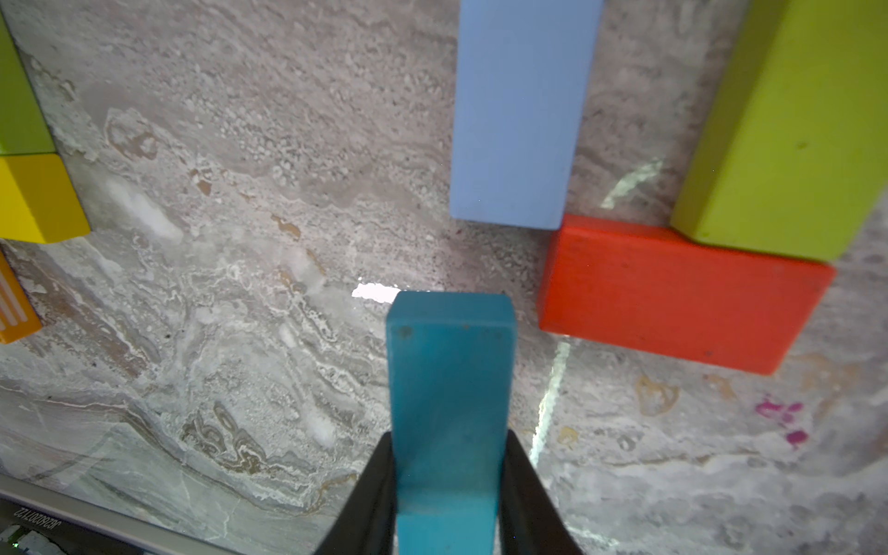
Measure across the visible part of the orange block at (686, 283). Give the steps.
Real span ≈ 2.9 cm
Edge pixels: (672, 356), (695, 243)
Apparent span = √((695 - 672)² + (356 - 243)²) = 115 px
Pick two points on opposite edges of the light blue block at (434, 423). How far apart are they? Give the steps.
Real span ≈ 2.9 cm
Edge pixels: (392, 423), (506, 423)
Apparent span = 506 - 392 = 114 px
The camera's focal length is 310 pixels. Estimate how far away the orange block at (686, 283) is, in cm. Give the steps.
Distance from the camera = focal length × real span / apparent span = 310 × 2.9 / 115 = 7.8 cm
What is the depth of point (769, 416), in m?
0.100
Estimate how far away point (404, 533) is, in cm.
9.2
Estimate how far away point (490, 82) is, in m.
0.069
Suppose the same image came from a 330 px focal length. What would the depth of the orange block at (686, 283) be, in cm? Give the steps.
Distance from the camera = focal length × real span / apparent span = 330 × 2.9 / 115 = 8.3 cm
